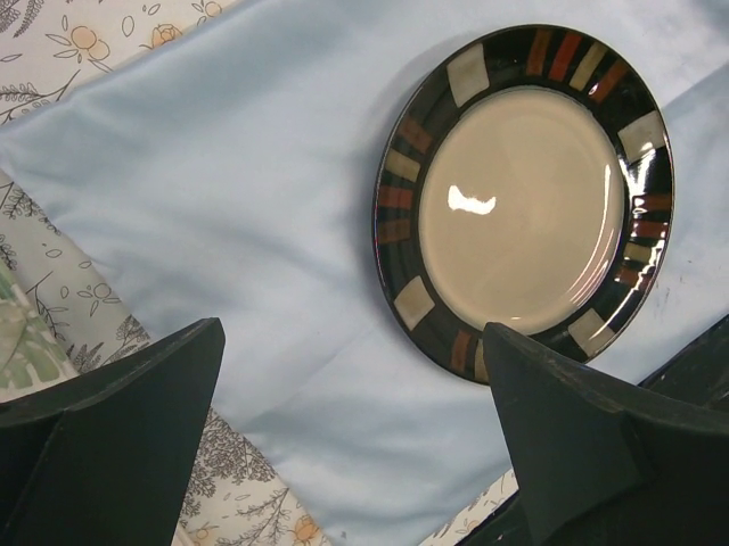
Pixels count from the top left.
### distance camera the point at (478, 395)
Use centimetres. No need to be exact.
Its depth is about 32 cm.

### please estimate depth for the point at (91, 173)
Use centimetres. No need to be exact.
Roughly 22 cm from the viewpoint.

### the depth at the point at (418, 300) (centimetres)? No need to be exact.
Close to 27 cm.

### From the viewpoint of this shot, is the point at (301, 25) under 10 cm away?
no

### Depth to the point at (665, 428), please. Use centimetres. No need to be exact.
Maybe 6 cm.

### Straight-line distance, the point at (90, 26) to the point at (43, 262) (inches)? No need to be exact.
Straight line: 5 in.

